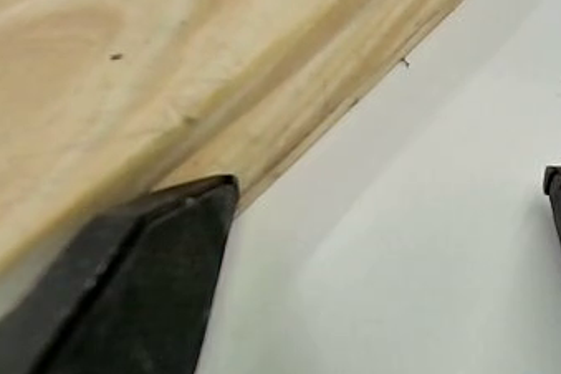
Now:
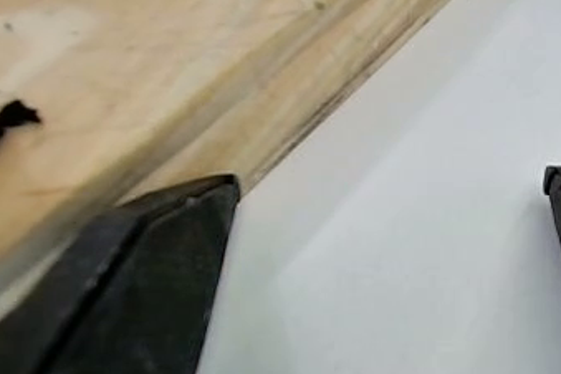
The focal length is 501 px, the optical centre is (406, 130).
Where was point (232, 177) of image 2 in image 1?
on the gripper
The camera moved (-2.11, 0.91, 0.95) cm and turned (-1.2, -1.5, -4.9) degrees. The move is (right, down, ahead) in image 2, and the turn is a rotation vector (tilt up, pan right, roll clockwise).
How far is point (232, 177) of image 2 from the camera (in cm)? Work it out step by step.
In image 1: it moves with the camera, so can't triangulate
Depth by eye ~ 9.8 cm
